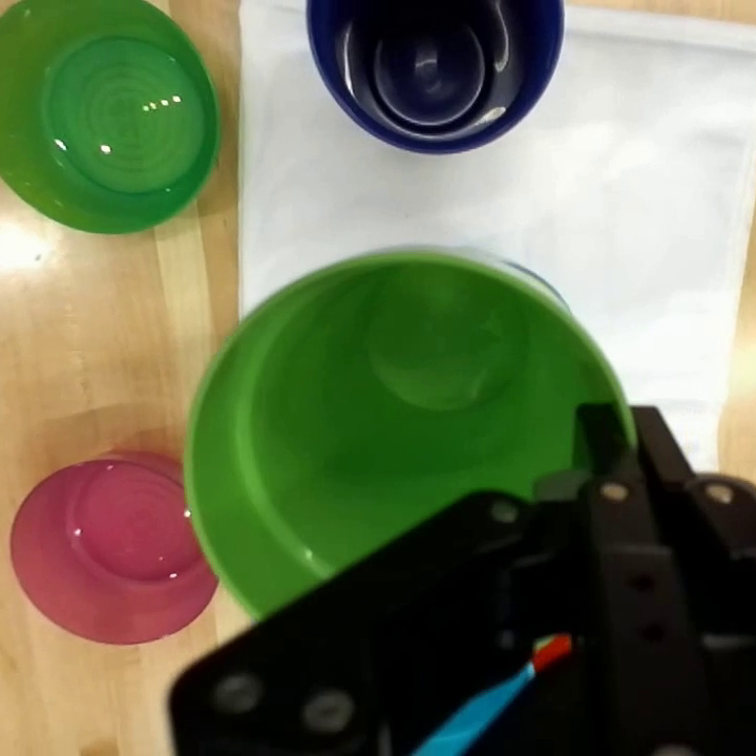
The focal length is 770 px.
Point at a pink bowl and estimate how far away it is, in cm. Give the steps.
Position in the image: (114, 575)
Endpoints: (79, 464), (137, 643)
Size in the image = sqrt((137 - 79)**2 + (643 - 464)**2) = 188 px
Real size ~ 11.9 cm
Depth = focal length * real size / size in the image = 770 * 11.9 / 188 = 48.7 cm
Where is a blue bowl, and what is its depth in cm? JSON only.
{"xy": [437, 66], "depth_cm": 41.4}
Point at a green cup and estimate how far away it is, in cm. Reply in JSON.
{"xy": [399, 381], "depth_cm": 26.1}
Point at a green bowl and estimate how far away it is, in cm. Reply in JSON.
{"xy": [96, 111], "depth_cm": 42.9}
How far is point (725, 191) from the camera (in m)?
0.468
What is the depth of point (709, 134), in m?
0.458
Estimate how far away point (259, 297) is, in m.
0.459
